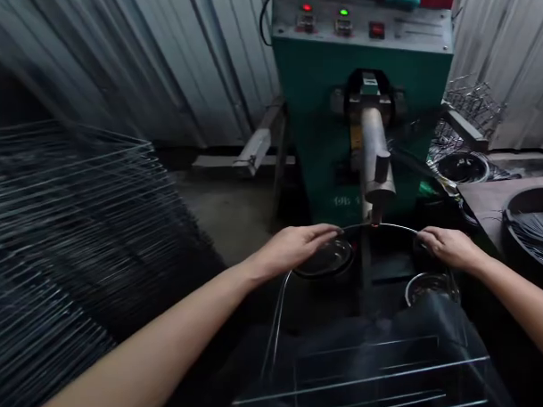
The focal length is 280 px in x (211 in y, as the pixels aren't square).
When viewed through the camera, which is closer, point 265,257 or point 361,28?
point 265,257

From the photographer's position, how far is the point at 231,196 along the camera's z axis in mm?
1626

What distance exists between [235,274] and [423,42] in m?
0.603

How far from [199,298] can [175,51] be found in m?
1.223

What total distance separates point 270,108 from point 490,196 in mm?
671

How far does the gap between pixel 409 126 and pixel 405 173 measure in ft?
0.813

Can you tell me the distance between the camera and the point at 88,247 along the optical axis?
681mm

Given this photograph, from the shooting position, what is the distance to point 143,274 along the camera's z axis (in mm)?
790

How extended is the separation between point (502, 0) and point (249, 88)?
111.2 centimetres

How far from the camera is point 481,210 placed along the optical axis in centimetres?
65.7

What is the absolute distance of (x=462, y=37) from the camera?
0.829 metres

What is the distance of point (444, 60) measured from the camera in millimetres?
466

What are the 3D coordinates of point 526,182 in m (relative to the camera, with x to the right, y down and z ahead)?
(0.782, -0.059, 0.701)

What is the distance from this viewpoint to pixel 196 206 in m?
1.722

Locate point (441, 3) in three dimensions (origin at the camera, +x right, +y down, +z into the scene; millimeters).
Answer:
(293, -539, 433)

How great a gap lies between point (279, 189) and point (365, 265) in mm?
474

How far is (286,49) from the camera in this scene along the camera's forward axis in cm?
55.5

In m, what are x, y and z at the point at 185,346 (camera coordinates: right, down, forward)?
(-0.061, 0.167, 0.360)

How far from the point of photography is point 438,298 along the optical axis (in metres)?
0.503
